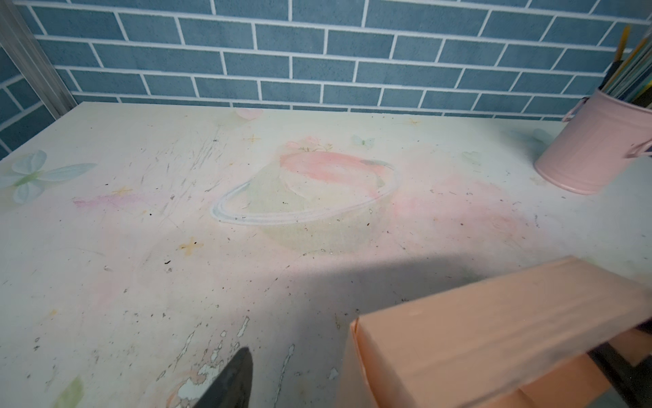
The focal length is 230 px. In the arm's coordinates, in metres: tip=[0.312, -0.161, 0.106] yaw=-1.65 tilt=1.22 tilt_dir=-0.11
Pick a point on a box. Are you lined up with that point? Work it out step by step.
Box: at (490, 343)
Spot straight below the gripper: (301, 400)
Offset right in the picture ≈ 0.068 m
Offset up in the picture ≈ 0.001 m
Picture right, in the arm's axes = (cos(yaw), sin(yaw)) = (cos(-1.65), sin(-1.65)) = (-0.079, -0.997)
Picture up, in the arm's axes = (-sin(yaw), cos(yaw)) = (0.997, -0.079)
Move = offset right * picture right + offset up * picture up = 0.068 * (-0.079, -0.997) + 0.001 * (0.997, -0.079) = (-0.004, -0.068) m
Goal = tip + move = (0.312, -0.161) + (-0.004, -0.068) = (0.308, -0.229) m
Distance to move = sqrt((-0.004)^2 + (-0.068)^2) = 0.068 m
Lined up (within 0.02 m)? 0.068 >= 0.02, so no
